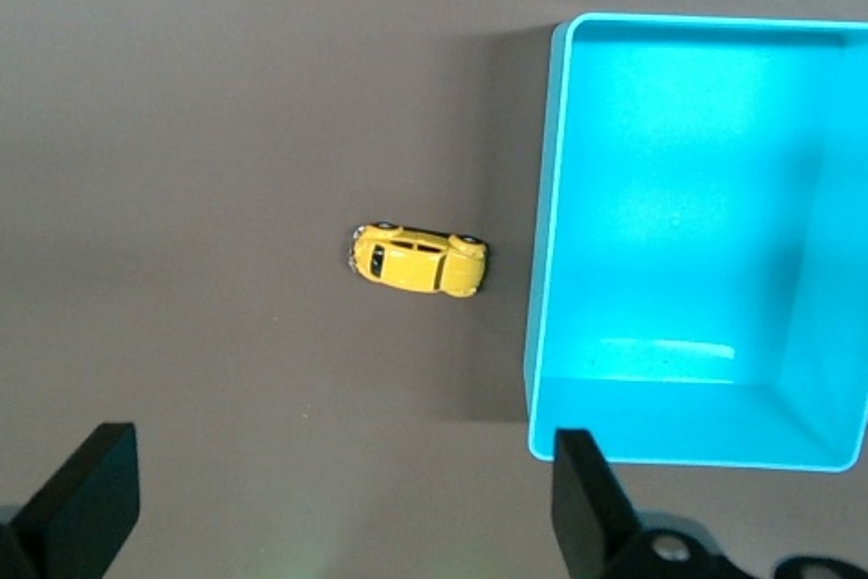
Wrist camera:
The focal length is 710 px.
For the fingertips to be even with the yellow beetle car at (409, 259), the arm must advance 38.2 centimetres.
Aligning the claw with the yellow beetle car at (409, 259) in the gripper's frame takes 2.2 centimetres right and 4.3 centimetres down.
